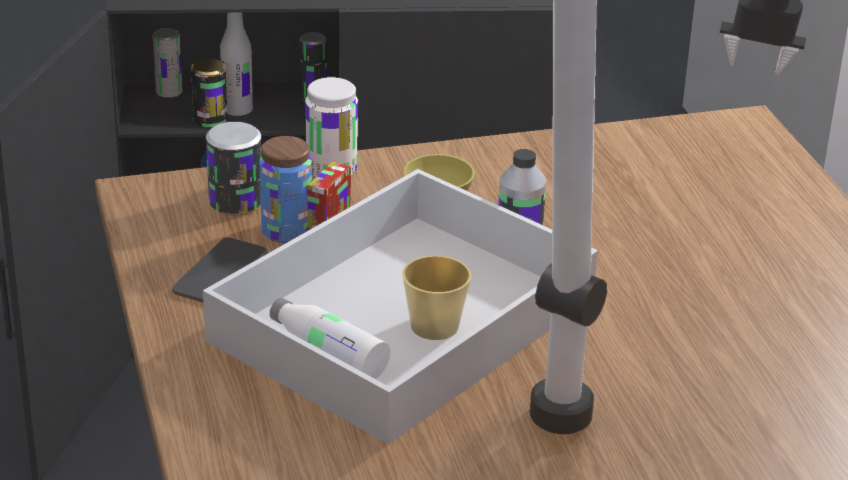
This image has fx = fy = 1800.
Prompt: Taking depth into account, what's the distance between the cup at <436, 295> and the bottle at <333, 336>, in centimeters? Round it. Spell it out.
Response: Thirteen centimetres.

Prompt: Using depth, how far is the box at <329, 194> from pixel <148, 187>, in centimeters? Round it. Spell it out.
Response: Thirty centimetres.

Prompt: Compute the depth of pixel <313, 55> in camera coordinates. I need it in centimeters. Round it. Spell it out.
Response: Three hundred fifty-four centimetres.

